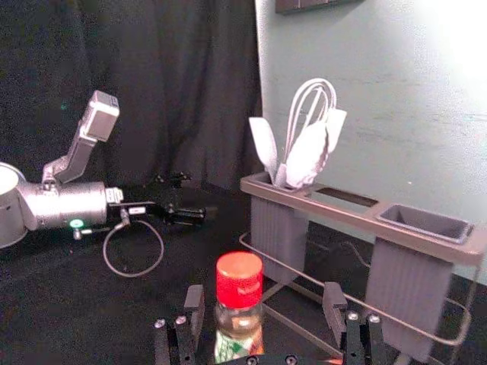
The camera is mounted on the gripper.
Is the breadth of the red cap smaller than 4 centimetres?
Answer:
yes
